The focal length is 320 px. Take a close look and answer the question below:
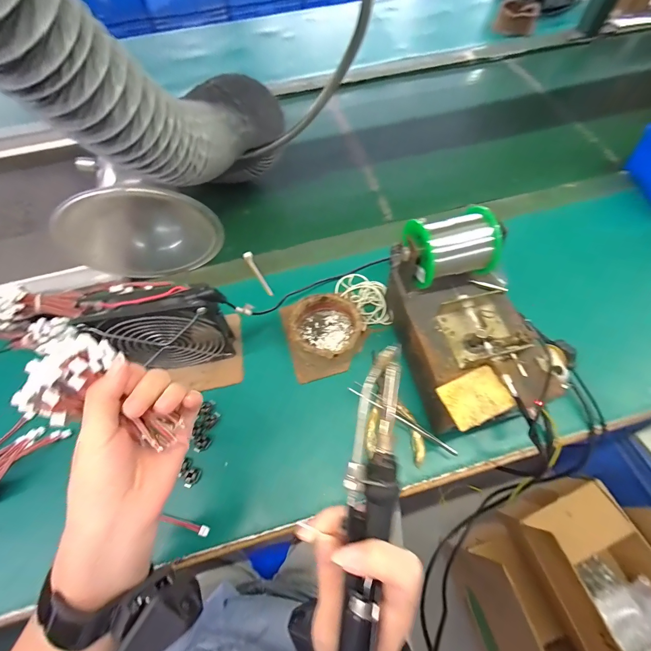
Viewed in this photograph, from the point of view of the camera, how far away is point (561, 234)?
0.539 metres

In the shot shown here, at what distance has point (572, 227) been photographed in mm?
531

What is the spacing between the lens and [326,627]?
7.13 inches

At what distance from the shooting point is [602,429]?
346 millimetres

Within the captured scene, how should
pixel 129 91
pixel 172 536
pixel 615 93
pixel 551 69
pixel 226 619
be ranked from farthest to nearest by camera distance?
1. pixel 551 69
2. pixel 615 93
3. pixel 226 619
4. pixel 172 536
5. pixel 129 91

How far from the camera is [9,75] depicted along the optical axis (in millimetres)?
209

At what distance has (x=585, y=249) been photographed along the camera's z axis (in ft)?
1.709

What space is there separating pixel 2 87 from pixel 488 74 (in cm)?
84.2

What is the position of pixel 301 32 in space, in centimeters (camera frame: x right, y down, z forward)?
(-6.0, -73.8, 81.3)

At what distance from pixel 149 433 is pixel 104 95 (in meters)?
0.253

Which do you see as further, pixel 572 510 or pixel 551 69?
pixel 551 69

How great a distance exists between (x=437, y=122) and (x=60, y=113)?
69.1 cm

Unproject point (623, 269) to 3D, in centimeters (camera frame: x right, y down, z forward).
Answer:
(45.0, -8.4, 48.7)

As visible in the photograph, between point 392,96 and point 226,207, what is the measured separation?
0.459m

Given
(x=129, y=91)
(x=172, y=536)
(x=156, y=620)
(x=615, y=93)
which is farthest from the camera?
(x=615, y=93)

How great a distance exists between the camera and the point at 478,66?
2.359 ft

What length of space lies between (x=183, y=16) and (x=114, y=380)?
101.89 inches

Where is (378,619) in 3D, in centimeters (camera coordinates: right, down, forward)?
(2.8, 15.8, 17.4)

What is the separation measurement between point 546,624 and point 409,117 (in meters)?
1.152

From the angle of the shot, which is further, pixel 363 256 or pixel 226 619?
pixel 363 256

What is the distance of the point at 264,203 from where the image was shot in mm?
516

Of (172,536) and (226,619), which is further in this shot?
(226,619)

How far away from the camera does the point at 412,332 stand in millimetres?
341
